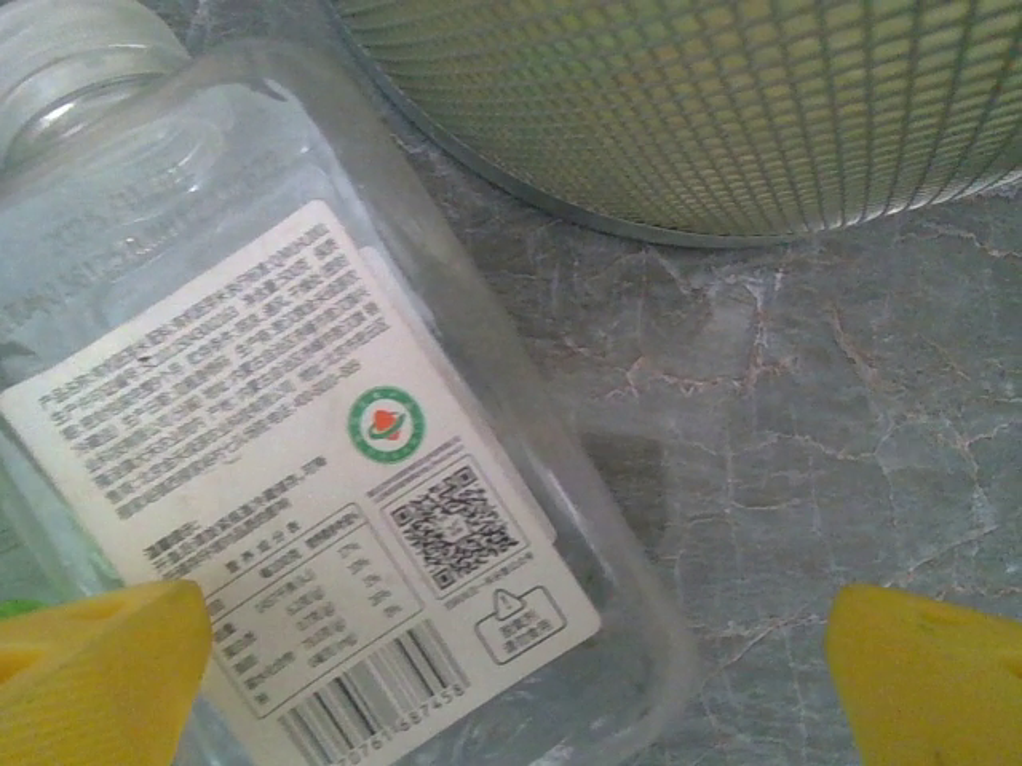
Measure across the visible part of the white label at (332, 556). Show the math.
Real size: about 8.4 cm
Opposite edges: (167, 298), (442, 728)
Size in pixels = sqrt((442 - 167)^2 + (728 - 298)^2) = 510 px
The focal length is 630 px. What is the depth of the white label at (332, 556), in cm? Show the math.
Depth = focal length * real size / size in pixels = 630 * 8.4 / 510 = 10.4 cm
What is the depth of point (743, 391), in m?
0.160
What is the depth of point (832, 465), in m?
0.162
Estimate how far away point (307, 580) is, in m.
0.102
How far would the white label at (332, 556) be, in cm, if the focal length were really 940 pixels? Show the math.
Depth = focal length * real size / size in pixels = 940 * 8.4 / 510 = 15.5 cm
